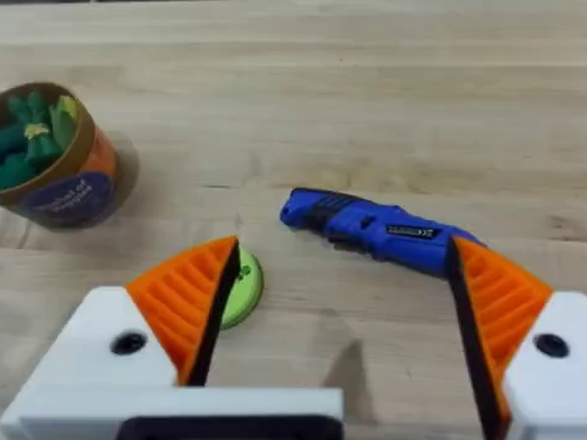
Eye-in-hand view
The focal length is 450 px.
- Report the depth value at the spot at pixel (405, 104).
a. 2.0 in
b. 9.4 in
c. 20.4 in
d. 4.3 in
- c
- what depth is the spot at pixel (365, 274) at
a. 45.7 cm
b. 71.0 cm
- a
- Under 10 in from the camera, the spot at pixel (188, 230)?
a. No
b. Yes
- a
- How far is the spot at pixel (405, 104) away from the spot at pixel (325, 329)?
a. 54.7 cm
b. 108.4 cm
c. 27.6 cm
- c
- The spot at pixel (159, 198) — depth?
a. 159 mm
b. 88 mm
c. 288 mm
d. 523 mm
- d
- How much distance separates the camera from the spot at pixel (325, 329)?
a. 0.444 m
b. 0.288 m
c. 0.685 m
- a
